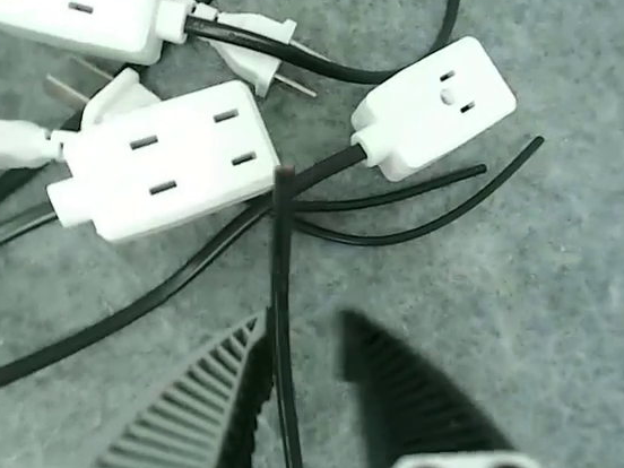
* **est. distance the surface at (95, 72) to the surface at (455, 295):** 13.9 centimetres
* **sensor-to-surface at (615, 355) distance:** 18.2 centimetres
* **the surface at (32, 270) depth value:** 15.2 centimetres
* **distance from the surface at (615, 355) to the surface at (144, 448):** 17.0 centimetres
* **dist the surface at (32, 270) to the surface at (174, 313):** 4.2 centimetres
* **sensor-to-surface at (568, 22) distance:** 20.7 centimetres
* **nearer item, the surface at (95, 72) vs the surface at (144, 448):** the surface at (144, 448)
* **the surface at (174, 313) depth (from camera):** 15.7 centimetres
